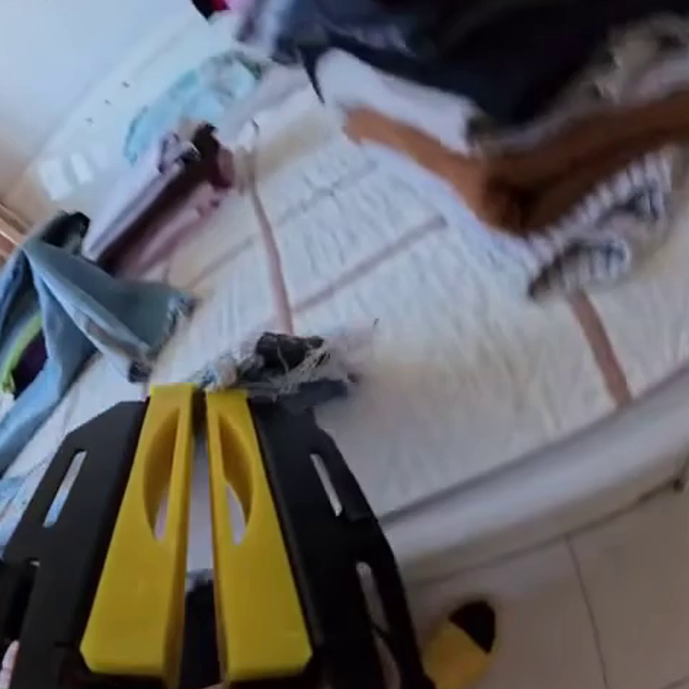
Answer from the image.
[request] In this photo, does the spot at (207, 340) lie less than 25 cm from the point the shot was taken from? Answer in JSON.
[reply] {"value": false}
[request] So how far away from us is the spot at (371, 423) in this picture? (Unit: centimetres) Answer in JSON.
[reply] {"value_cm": 27.1}
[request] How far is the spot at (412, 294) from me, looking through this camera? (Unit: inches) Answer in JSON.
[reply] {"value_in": 12.2}
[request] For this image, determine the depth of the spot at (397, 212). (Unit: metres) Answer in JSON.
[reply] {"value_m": 0.396}
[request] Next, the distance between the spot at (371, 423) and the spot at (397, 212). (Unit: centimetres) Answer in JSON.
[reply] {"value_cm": 21.9}
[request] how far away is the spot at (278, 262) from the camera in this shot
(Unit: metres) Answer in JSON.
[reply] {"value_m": 0.452}
